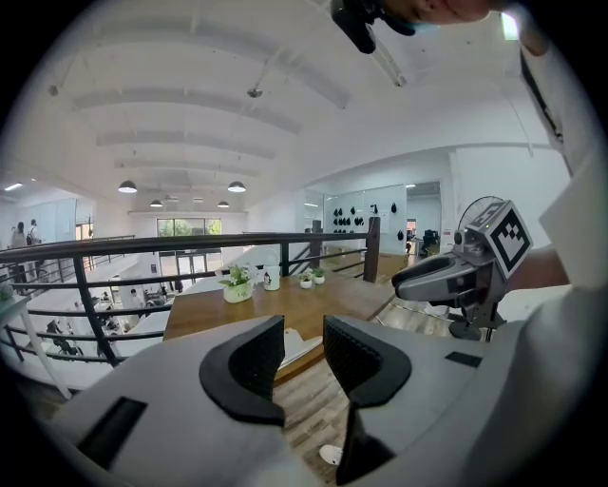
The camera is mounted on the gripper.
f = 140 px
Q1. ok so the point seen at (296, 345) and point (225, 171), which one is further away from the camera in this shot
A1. point (225, 171)

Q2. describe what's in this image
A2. A fisheye view past a gripper's two dark-padded jaws shows a wooden table with small potted plants by a dark railing, above a bright open room, with another gripper-like device carrying a black-and-white marker on the right.

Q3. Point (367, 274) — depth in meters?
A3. 2.09

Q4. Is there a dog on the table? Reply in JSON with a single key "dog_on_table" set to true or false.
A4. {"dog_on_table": false}

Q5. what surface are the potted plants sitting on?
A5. They're on a brown wooden tabletop.

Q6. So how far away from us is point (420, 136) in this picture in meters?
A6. 1.40

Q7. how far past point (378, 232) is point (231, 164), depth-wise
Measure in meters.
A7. 2.05

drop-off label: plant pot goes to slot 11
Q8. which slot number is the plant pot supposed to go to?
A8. The plant pot should go to slot 11.

